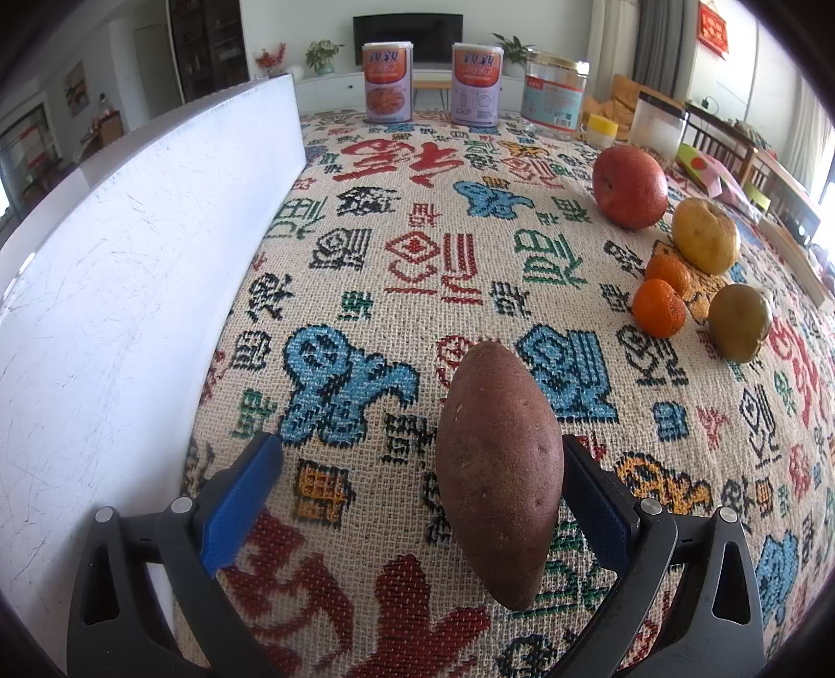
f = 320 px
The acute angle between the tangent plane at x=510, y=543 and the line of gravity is 59 degrees.
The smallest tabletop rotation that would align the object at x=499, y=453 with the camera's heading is 1 degree.
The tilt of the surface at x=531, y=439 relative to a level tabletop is 13 degrees.
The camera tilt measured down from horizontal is 53 degrees.
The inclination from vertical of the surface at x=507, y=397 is 77 degrees.
